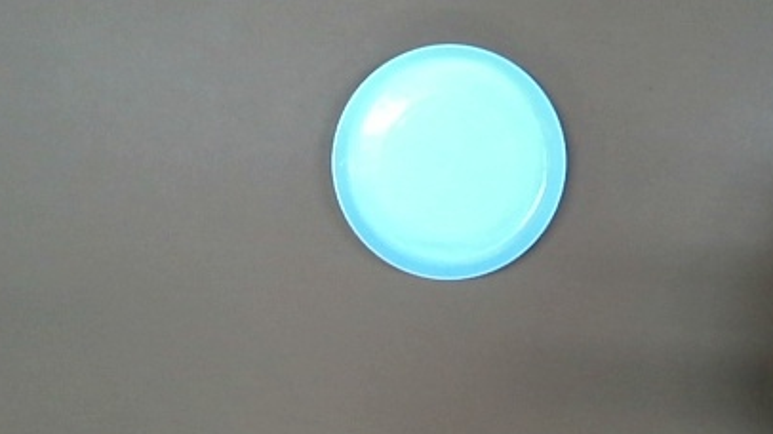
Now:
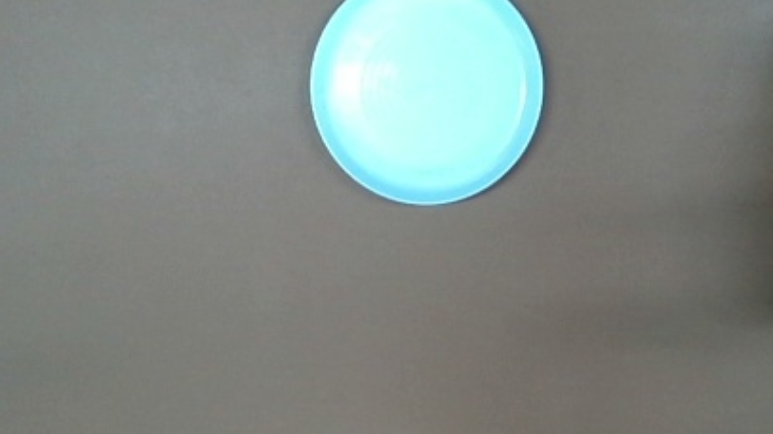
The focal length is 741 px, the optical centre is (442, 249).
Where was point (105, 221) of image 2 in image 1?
[103, 241]
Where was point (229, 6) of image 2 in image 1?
[265, 50]
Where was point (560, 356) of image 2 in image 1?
out of view
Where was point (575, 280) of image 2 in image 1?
[566, 374]
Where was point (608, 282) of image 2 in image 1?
[597, 381]
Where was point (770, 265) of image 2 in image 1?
[758, 388]
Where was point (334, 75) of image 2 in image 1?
[359, 134]
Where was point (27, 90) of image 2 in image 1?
[47, 98]
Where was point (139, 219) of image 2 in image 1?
[138, 245]
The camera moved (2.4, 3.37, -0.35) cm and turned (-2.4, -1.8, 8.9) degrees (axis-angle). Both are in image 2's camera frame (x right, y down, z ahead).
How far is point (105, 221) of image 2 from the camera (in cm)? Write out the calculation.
Match in image 1: (103, 241)
Lens distortion: small
With the camera's turn undone = (103, 241) rotated by (2.4, 1.8, -8.9) degrees = (131, 260)
Parallax in y = 260 - 221 = 39 px
Pixels from centre = 260 - 249 = 11 px
Depth = (focal length * move down - pixels from centre * move ahead) / parallax = (741 * 3.37 - 11 * (-0.35)) / 39 = (2497.17 - (-3.85)) / 39 = 2501.02 / 39 = 64.1 cm
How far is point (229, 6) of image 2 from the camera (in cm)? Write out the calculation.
Match in image 1: (265, 50)
Lens distortion: small
With the camera's turn undone = (265, 50) rotated by (2.4, 1.8, -8.9) degrees = (256, 46)
Parallax in y = 46 - 6 = 40 px
Pixels from centre = 46 - 249 = -203 px
Depth = (focal length * move down - pixels from centre * move ahead) / parallax = (741 * 3.37 - (-203) * (-0.35)) / 40 = (2497.17 - 71.05) / 40 = 2426.12 / 40 = 60.7 cm
